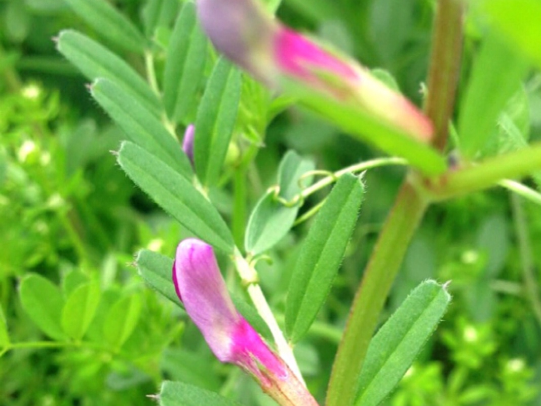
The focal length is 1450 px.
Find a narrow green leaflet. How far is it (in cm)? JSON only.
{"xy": [321, 255], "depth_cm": 16.0}
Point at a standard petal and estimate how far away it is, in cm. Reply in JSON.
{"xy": [206, 296], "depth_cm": 14.2}
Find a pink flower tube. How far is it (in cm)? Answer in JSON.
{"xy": [286, 46], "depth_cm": 10.6}
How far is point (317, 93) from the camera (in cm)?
10.4
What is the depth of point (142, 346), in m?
0.209
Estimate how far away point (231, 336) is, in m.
0.143
